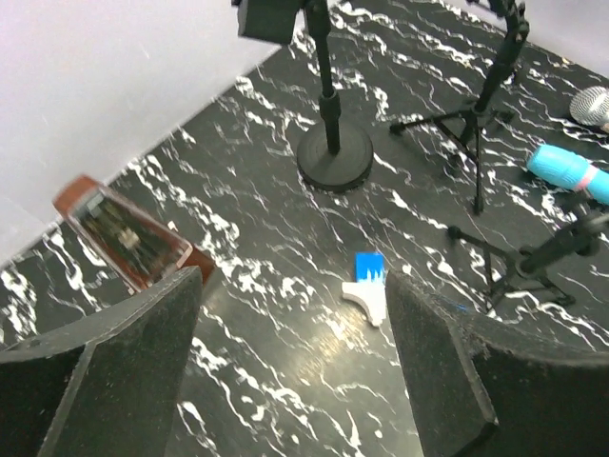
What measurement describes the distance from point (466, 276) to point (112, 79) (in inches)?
20.42

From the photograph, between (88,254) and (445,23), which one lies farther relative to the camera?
(445,23)

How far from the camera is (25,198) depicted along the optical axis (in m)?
0.491

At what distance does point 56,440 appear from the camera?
0.066 meters

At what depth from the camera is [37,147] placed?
46.3cm

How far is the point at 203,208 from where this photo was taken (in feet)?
1.755

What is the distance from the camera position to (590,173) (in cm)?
46.8

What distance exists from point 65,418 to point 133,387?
0.027 m

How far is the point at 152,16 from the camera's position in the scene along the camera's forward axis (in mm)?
468

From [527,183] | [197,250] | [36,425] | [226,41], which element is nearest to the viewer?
[36,425]

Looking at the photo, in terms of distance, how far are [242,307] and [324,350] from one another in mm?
115

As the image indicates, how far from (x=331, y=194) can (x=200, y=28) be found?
0.991ft

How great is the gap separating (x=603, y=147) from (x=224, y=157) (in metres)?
0.549

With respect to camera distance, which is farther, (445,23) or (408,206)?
(445,23)

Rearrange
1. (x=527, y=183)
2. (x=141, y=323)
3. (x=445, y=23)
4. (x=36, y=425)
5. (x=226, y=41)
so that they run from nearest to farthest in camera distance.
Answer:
1. (x=36, y=425)
2. (x=141, y=323)
3. (x=527, y=183)
4. (x=226, y=41)
5. (x=445, y=23)

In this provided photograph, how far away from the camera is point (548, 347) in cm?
7.4

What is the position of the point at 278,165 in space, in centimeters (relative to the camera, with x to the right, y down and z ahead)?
(-2.8, -9.9, 55.5)

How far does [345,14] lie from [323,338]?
22.91 inches

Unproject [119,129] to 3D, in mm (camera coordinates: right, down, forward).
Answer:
(-255, -147, 531)

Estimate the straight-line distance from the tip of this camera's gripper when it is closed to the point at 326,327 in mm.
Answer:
320

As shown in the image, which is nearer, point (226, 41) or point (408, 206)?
point (408, 206)

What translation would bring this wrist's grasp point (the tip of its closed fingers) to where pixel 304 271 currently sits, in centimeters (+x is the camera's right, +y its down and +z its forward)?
(1.0, 3.4, 33.4)

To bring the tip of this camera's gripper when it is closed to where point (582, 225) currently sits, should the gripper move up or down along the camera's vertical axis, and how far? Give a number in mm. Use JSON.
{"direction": "up", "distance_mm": 23}

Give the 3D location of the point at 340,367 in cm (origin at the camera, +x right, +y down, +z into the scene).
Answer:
(5.0, 15.7, 43.2)

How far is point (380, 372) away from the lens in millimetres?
426

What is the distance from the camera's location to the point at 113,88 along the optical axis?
489 mm

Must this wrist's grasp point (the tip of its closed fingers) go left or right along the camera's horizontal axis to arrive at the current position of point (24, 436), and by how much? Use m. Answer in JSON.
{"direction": "left", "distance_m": 0.041}
